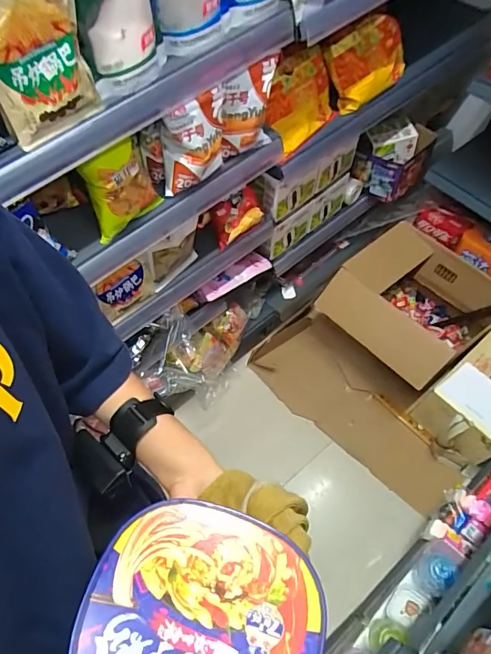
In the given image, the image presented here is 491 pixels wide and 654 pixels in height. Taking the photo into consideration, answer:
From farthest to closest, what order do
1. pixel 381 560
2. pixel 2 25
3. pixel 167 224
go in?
1. pixel 381 560
2. pixel 167 224
3. pixel 2 25

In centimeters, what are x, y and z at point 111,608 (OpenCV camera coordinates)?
(-7.8, 16.3, 23.3)

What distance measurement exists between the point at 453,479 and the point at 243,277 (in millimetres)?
894

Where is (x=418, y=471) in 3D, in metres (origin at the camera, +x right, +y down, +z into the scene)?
(0.550, 0.466, 1.415)

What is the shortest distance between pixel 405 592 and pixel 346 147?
1140 mm

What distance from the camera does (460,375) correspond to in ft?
4.419

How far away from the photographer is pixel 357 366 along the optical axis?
5.124 feet

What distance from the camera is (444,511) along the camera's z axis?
45.46 inches

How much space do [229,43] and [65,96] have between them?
30.8cm

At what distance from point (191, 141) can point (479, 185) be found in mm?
1013

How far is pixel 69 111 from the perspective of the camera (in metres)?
0.632

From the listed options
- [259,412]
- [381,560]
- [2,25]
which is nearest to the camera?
[2,25]

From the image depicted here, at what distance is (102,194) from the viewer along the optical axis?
0.781m

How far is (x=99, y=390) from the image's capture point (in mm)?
393

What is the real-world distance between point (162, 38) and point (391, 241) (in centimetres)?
97.1

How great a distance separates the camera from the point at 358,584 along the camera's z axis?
1.322 metres

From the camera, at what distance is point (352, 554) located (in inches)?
54.04

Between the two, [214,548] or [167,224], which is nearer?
[214,548]

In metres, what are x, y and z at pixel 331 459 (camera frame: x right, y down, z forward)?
(0.289, 0.458, 1.488)

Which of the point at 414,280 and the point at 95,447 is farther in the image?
the point at 414,280

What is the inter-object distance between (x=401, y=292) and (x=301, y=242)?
480mm

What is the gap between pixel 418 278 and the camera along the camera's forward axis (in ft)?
5.256

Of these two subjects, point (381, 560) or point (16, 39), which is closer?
point (16, 39)
